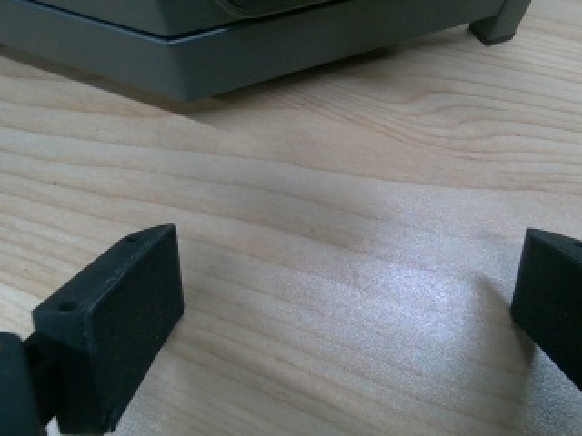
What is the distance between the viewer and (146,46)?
0.255 feet

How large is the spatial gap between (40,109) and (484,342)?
0.119 m

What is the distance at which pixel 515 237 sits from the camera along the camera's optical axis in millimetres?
84

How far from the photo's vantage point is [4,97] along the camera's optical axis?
108 millimetres

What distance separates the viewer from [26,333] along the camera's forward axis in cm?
7.7

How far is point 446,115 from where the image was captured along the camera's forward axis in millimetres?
101

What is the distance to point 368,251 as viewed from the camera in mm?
84

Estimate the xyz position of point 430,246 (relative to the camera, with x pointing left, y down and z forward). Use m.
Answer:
(-0.030, 0.006, 0.084)

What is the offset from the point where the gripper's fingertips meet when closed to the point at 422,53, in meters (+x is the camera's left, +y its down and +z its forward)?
(-0.024, -0.054, 0.000)

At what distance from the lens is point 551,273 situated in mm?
61

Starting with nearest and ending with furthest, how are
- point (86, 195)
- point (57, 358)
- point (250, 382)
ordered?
1. point (57, 358)
2. point (250, 382)
3. point (86, 195)

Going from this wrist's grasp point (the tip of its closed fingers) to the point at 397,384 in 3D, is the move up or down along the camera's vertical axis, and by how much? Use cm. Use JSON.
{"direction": "down", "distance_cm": 2.4}

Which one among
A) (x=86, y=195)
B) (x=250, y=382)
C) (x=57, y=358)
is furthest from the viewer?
(x=86, y=195)

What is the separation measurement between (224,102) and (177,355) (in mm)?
64

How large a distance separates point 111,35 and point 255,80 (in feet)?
0.098

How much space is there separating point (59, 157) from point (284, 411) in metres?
0.079

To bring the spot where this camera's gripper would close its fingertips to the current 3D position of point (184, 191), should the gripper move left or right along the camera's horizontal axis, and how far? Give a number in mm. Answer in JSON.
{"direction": "left", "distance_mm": 39}

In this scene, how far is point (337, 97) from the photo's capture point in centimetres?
10.5

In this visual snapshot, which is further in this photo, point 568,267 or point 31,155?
point 31,155

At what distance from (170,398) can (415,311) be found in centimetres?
4.9

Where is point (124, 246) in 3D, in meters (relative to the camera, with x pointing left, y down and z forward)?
(0.026, 0.004, 0.062)

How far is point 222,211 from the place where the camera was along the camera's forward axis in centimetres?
8.9

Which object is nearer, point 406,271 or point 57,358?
point 57,358

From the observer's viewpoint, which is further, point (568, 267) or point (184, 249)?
point (184, 249)

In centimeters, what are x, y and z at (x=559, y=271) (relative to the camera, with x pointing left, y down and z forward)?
(-4.2, 0.8, 6.0)

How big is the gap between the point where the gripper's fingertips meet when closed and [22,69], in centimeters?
10.1

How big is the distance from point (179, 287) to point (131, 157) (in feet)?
0.133
